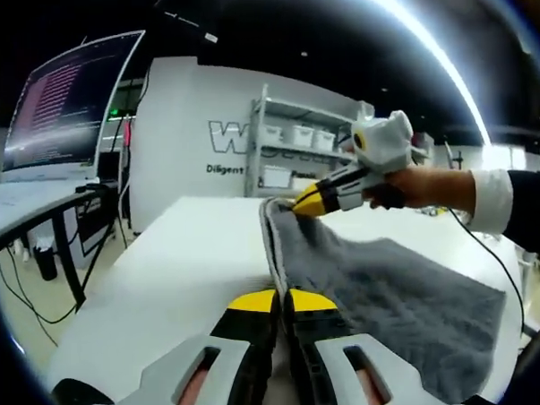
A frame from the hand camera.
Please report the distance between the lens and the point at (x=223, y=111). Answer in cm. Tell me briefly.
Answer:
Around 247.6 cm.
How much further away from here is the point at (x=380, y=245) than the point at (x=389, y=281)? Answer in cm. Tell me briefly.
Answer:
The point at (x=380, y=245) is farther by 11.9 cm.
For the log: distance between the point at (x=211, y=282) and the point at (x=167, y=149)? Answer in cm. Tell me briefly.
Answer:
It comes to 254.3 cm.
